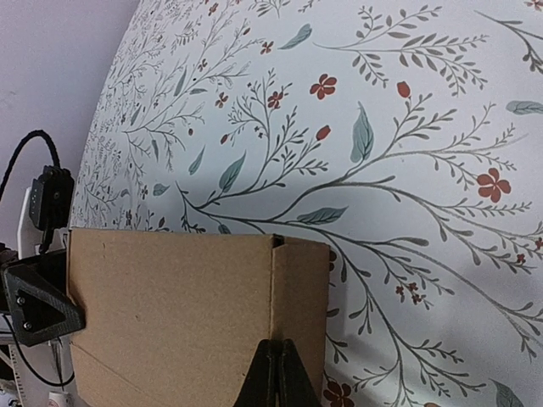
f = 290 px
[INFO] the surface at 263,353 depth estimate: 8 centimetres
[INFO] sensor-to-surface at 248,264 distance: 11 centimetres
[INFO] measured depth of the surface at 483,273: 9 centimetres
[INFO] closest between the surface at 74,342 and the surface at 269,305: the surface at 269,305
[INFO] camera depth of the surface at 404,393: 10 centimetres
